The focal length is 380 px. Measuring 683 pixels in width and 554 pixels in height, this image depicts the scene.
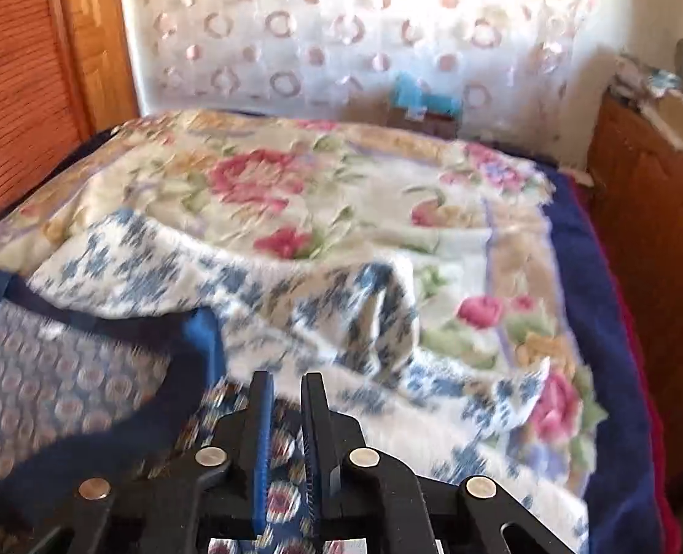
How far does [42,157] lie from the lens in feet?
2.72

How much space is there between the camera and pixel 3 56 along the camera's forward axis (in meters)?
0.58

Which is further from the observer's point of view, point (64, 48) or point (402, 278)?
point (64, 48)

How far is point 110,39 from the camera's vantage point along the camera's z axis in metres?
1.39

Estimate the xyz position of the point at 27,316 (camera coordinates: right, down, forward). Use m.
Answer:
(-0.183, 0.022, 0.171)

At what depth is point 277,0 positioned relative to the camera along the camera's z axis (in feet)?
4.50

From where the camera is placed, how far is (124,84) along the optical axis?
1.60 meters

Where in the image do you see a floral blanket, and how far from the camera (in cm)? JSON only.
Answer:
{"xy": [351, 189], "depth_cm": 82.3}

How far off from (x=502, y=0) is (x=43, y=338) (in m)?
1.77

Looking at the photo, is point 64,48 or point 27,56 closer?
point 27,56

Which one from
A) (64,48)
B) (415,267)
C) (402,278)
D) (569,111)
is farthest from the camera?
(569,111)

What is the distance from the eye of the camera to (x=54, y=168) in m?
0.89

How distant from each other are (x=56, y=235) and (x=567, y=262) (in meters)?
1.05

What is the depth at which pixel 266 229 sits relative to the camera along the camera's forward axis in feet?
2.30

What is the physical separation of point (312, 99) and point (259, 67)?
0.978 ft

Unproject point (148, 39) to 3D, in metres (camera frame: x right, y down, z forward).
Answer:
(-0.941, -1.249, 1.531)

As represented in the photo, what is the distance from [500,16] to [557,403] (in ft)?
4.98

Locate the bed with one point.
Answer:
(615, 423)

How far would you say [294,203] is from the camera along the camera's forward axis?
0.77 m
